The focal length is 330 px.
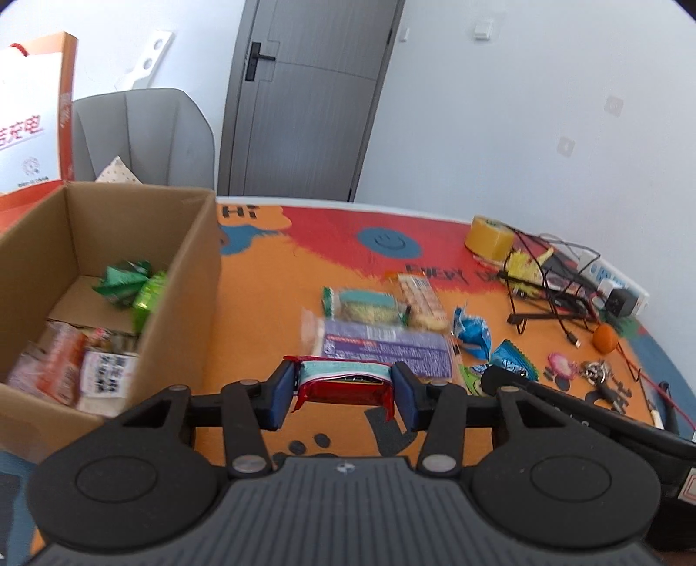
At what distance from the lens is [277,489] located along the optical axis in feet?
0.169

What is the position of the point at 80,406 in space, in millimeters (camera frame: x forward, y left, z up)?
(129, 149, -65)

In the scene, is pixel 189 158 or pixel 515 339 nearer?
pixel 515 339

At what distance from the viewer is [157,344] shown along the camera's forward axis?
11.7cm

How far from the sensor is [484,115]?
37.02 inches

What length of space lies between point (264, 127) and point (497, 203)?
1332 millimetres

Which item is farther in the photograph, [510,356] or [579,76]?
[579,76]

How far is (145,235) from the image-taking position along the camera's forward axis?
23.7 centimetres

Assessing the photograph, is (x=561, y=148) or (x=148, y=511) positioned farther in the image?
(x=561, y=148)

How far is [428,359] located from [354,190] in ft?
6.374

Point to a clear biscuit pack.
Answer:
(420, 298)

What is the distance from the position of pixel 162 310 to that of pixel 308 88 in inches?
72.19

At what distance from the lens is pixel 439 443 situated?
2.63 inches

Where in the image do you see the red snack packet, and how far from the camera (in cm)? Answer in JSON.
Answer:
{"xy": [345, 385], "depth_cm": 13.2}

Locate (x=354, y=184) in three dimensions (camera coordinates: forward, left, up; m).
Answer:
(2.021, -0.064, 0.696)

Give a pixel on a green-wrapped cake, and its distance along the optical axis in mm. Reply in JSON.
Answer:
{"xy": [363, 305], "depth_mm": 287}

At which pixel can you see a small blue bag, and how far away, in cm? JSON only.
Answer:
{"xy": [472, 331], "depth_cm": 28.3}

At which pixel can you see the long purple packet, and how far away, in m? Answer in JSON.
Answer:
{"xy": [387, 348], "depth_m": 0.237}

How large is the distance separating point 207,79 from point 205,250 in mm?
1706

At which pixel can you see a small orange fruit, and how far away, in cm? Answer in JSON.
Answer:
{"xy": [606, 338], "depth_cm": 33.7}

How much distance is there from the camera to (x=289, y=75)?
147.4cm

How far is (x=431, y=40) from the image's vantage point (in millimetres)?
1152

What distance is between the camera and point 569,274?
55.0cm
